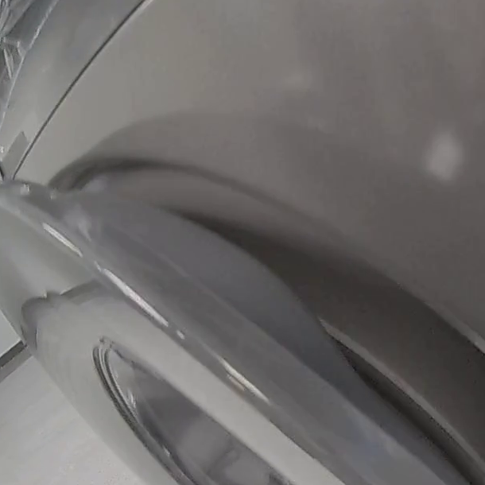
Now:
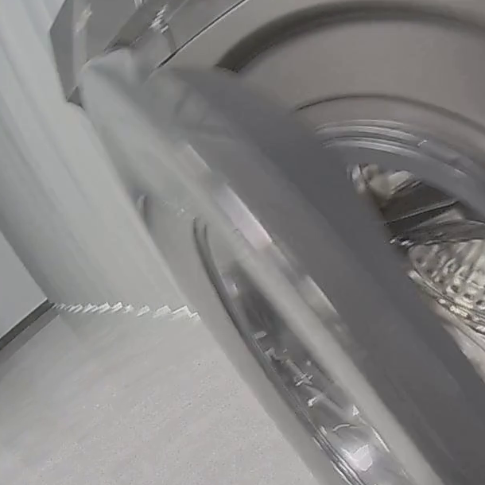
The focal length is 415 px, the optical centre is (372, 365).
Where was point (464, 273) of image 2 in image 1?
hidden
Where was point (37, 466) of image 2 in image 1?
out of view
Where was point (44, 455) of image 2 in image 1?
out of view
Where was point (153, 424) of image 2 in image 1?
out of view
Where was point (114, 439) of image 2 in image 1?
out of view
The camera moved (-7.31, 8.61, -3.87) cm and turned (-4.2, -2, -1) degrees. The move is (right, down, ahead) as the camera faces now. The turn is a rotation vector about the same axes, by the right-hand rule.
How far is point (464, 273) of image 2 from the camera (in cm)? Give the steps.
Same point in image 1: hidden, so can't triangulate
Estimated depth ≈ 59.0 cm
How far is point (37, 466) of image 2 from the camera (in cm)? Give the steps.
Same point in image 1: out of view, so can't triangulate
Estimated depth ≈ 124.7 cm
